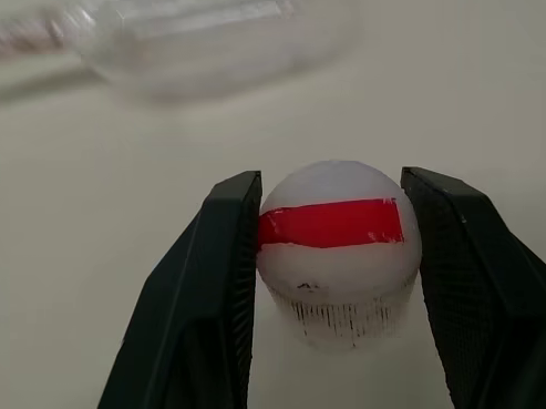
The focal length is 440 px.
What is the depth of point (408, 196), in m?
0.085
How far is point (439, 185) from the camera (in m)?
0.077
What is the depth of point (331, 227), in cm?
7.5
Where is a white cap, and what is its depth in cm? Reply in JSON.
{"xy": [338, 248], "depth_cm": 7.4}
